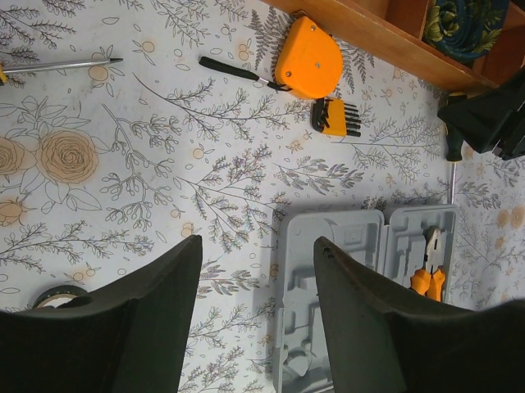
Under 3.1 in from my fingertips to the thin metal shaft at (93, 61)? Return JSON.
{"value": false}
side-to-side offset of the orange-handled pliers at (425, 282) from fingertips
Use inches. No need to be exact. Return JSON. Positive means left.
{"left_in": -8}
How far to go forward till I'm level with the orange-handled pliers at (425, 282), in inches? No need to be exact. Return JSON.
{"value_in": 3}
